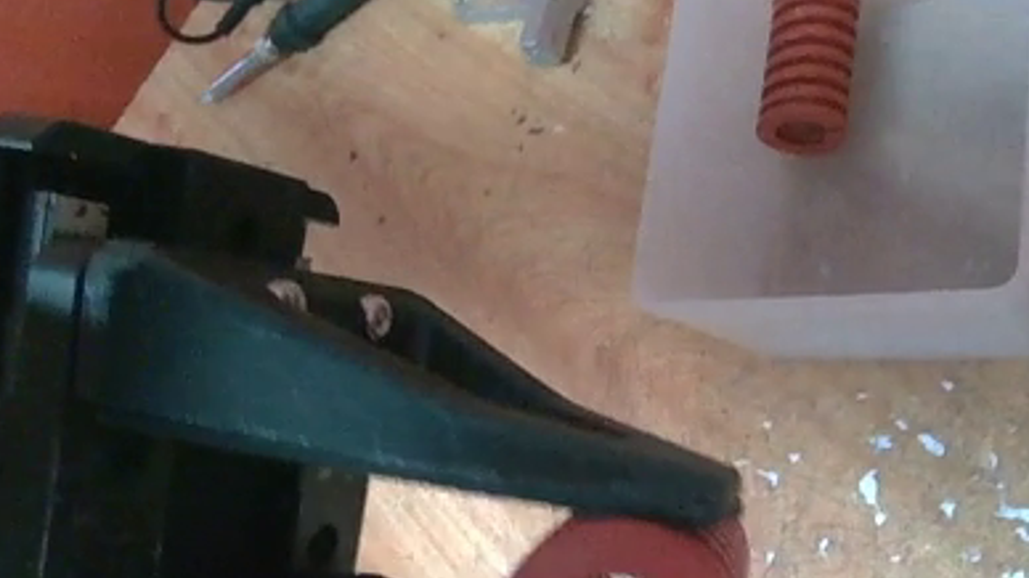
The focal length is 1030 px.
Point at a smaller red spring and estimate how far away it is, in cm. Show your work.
Pixel: (807, 62)
Edges: (764, 60), (851, 71)
Size in pixels = sqrt((851 - 764)^2 + (71 - 60)^2) = 88 px
Real size ≈ 2.9 cm
Depth = focal length * real size / size in pixels = 1030 * 2.9 / 88 = 33.9 cm
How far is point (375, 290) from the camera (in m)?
0.161
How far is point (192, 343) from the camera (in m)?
0.123
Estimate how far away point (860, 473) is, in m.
0.318
